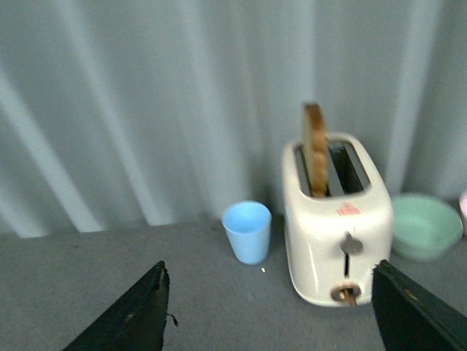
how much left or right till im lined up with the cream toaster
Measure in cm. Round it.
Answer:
Something like 11 cm to the right.
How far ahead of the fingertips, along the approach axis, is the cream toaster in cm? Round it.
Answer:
Looks like 23 cm.
